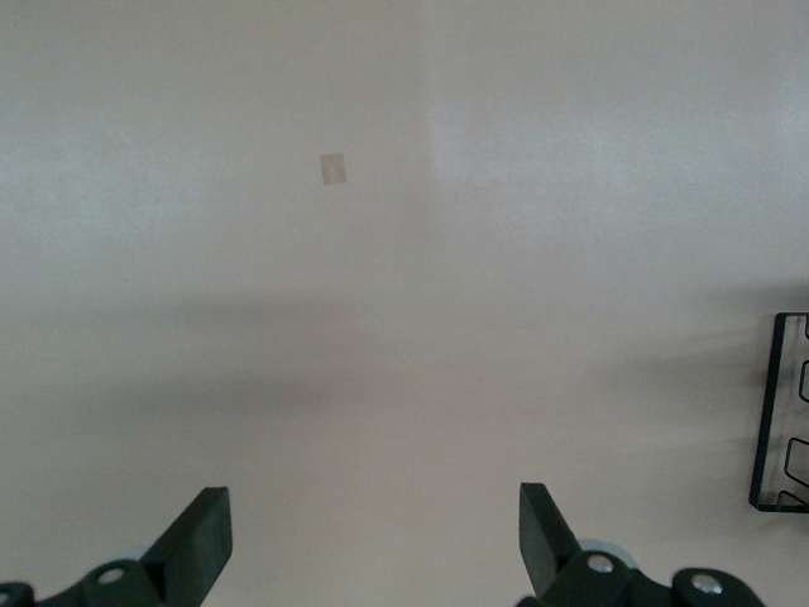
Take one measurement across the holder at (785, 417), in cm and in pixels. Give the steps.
Actual size ≈ 22.6 cm
Edges: (778, 314), (778, 511)
Apparent size = 511 - 314 = 197 px
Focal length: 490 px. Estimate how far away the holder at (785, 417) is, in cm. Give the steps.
Distance from the camera = focal length * actual size / apparent size = 490 * 22.6 / 197 = 56.2 cm
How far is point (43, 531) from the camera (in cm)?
57.4
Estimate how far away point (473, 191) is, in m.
0.505
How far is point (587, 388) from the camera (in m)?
0.539
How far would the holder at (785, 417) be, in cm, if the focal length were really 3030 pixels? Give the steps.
Distance from the camera = focal length * actual size / apparent size = 3030 * 22.6 / 197 = 347.6 cm
